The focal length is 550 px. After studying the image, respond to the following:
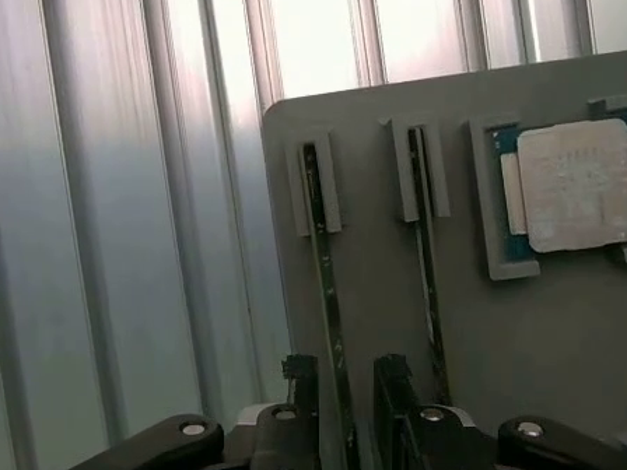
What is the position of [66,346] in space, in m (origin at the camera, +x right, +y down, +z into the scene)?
(-0.099, 0.044, 0.221)

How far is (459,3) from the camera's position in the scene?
0.21 metres

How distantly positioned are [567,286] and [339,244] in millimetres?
85

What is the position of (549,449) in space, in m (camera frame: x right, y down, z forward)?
(0.040, 0.036, 0.095)

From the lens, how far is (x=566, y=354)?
206 millimetres

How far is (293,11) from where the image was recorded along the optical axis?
0.21m

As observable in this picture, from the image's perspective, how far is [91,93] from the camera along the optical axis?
8.39 inches

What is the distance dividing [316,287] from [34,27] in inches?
5.96

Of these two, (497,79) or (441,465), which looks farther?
(497,79)

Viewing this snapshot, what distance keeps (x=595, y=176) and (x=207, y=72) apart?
0.15 m

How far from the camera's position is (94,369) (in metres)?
0.22

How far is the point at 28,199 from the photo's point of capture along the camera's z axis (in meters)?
0.22

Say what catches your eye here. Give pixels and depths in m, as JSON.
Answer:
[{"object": "ungripped ram", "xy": [325, 280], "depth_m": 0.198}, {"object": "grey tray", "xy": [563, 342], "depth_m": 0.206}]

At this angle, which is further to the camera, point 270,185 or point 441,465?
point 270,185

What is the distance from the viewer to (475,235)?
0.663ft

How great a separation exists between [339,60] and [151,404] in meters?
0.15

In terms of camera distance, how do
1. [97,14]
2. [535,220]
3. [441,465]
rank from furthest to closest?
1. [97,14]
2. [535,220]
3. [441,465]

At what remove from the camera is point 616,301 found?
8.02 inches
